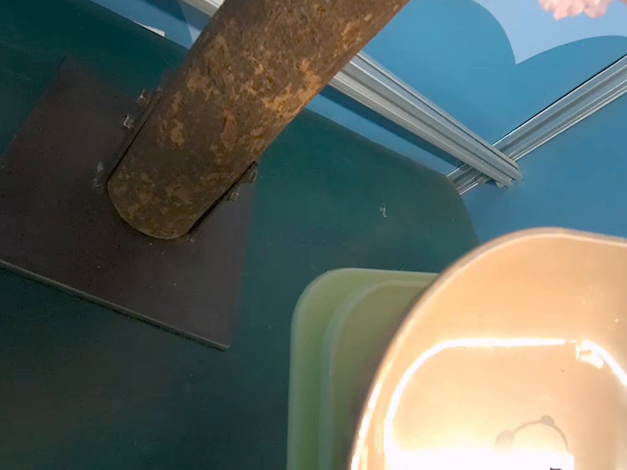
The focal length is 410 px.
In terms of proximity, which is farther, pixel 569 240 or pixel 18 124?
pixel 18 124

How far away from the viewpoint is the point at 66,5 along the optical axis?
28.8 cm

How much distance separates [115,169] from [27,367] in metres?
0.101

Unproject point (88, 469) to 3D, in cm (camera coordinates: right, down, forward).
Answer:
(-9.8, 9.7, 18.6)

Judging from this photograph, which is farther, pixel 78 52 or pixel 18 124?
pixel 78 52

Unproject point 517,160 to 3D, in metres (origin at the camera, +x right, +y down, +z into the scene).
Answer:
(0.341, -0.113, 0.672)

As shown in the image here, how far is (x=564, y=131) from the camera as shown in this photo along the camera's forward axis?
2.056 feet

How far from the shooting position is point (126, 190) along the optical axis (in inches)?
9.10

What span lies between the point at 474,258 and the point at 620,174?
632 millimetres

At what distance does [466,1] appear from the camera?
1.339 feet

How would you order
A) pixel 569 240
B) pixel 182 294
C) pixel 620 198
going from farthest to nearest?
1. pixel 620 198
2. pixel 182 294
3. pixel 569 240

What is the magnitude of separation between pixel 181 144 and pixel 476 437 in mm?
170

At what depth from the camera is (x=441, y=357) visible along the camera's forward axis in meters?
0.130

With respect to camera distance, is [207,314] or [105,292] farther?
[207,314]

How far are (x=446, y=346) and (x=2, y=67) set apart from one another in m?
0.265

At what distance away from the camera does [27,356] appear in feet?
0.623

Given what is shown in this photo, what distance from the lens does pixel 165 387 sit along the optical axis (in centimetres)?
22.4

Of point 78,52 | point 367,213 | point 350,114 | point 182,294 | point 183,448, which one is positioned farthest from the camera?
point 350,114

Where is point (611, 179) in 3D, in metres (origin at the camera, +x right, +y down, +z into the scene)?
(0.438, -0.075, 0.582)

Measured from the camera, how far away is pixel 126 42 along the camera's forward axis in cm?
30.9

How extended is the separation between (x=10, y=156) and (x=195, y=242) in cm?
10.1

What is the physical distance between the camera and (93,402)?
19.9 centimetres

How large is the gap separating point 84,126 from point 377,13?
0.187 m
